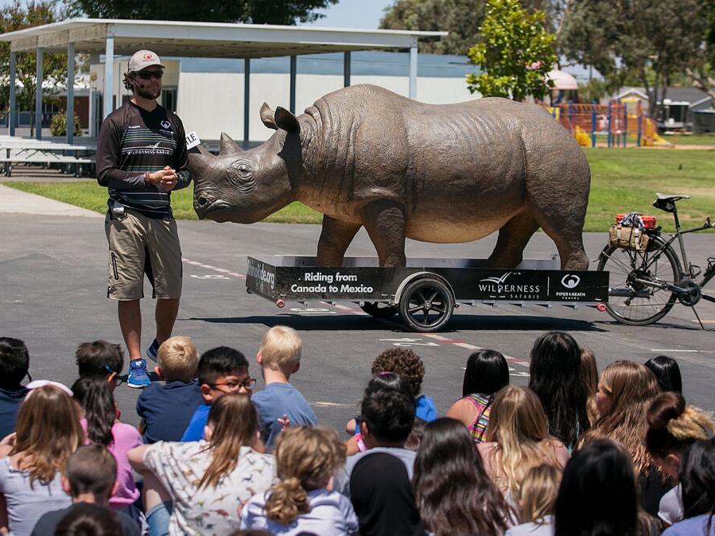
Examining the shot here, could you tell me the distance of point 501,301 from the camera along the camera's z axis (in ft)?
40.5

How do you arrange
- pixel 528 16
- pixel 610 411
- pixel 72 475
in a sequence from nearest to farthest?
1. pixel 72 475
2. pixel 610 411
3. pixel 528 16

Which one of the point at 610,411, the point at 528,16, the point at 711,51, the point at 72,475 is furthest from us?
the point at 711,51

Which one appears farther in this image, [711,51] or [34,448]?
[711,51]

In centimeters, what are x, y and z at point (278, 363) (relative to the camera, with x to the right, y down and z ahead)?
(-41, 50, 648)

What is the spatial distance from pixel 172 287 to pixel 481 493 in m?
4.91

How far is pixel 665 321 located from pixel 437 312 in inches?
118

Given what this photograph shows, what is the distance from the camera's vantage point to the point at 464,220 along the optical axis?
12528mm

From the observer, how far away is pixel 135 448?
551 centimetres

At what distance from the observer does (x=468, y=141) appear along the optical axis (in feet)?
40.4

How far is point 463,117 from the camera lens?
492 inches

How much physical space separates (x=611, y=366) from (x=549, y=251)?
14.1 meters

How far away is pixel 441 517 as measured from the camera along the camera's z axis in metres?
4.89

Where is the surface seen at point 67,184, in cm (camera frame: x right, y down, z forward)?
(-747, -214, 3215)

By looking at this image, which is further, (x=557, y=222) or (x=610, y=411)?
(x=557, y=222)

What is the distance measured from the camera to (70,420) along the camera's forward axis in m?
5.19

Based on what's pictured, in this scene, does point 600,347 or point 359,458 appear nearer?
point 359,458

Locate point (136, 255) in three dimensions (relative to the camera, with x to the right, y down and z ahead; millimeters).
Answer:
(-1632, -91, 9230)

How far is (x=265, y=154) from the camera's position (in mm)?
11959

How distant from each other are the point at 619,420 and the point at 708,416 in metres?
0.58

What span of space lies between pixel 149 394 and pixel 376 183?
5796 mm

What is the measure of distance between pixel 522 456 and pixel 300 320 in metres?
7.24

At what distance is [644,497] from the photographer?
5.86m
